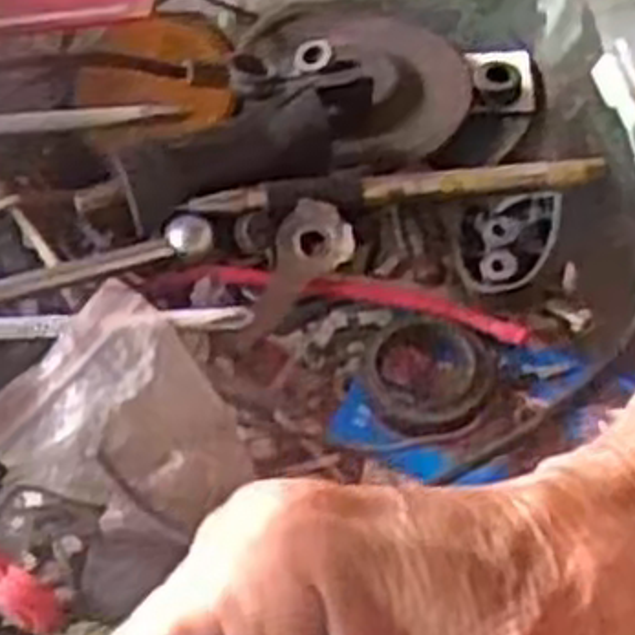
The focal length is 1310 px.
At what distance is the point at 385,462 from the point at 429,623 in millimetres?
141

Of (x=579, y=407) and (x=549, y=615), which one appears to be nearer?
(x=549, y=615)

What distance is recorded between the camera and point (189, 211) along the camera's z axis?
383 millimetres

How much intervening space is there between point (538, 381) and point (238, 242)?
9.5cm

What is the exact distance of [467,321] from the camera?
1.241ft

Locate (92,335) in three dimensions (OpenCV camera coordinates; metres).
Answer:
(-0.056, 0.004, 0.330)

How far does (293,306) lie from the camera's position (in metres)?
0.379

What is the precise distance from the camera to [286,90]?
39.7cm

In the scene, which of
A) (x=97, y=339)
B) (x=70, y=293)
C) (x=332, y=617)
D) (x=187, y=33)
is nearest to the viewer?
(x=332, y=617)

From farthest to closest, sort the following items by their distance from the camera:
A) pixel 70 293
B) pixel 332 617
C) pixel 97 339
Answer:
pixel 70 293
pixel 97 339
pixel 332 617

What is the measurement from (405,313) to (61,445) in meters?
0.110

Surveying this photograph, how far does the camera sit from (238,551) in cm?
21.5

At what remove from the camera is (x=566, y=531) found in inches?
9.17

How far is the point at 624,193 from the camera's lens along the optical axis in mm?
413

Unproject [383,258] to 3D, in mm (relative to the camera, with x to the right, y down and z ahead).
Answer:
(20, -18, 405)

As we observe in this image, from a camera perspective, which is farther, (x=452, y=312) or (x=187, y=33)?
(x=187, y=33)

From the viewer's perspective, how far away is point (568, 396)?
36.8cm

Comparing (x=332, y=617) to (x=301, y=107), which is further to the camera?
(x=301, y=107)

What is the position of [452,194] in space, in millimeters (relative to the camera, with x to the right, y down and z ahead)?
(42, -38, 406)

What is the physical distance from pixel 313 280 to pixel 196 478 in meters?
0.078

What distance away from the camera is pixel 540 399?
1.210 feet

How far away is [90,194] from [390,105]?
108 millimetres

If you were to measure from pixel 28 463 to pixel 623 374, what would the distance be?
0.542 ft
